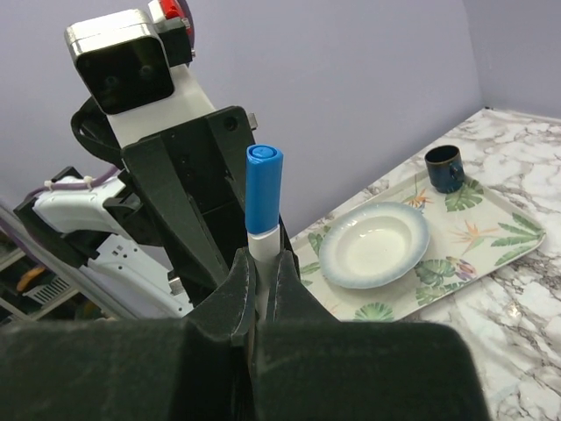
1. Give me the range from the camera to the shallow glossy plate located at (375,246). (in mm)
That's 659mm.
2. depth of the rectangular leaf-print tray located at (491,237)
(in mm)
Depth: 571mm.
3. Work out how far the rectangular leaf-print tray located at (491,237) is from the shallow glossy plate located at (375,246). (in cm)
Straight line: 19.4cm.
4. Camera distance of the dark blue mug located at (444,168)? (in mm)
The depth is 652mm.
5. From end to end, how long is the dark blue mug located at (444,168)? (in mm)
Best guess, 96mm.
